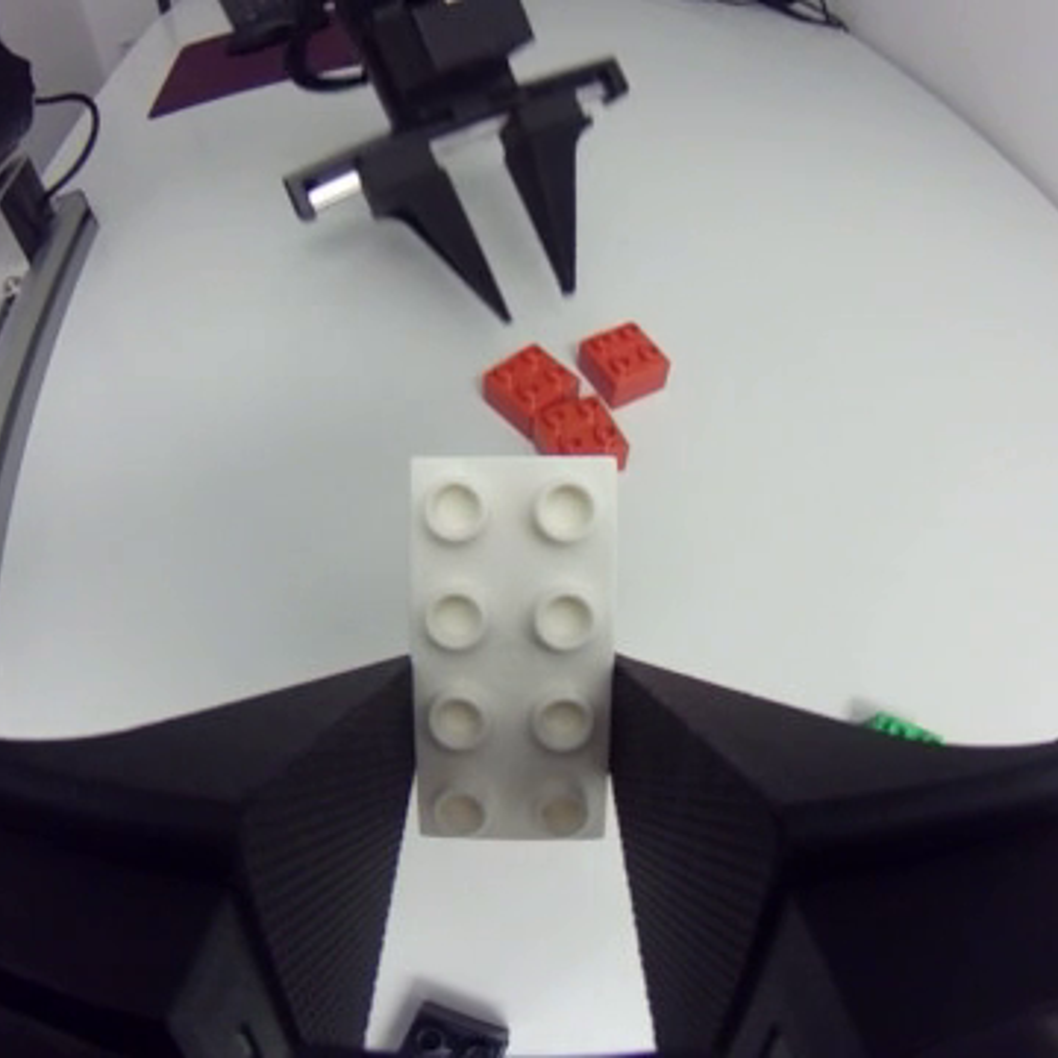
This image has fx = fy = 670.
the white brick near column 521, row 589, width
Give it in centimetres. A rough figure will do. 3 centimetres.
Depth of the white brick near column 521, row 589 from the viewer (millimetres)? 105 millimetres.
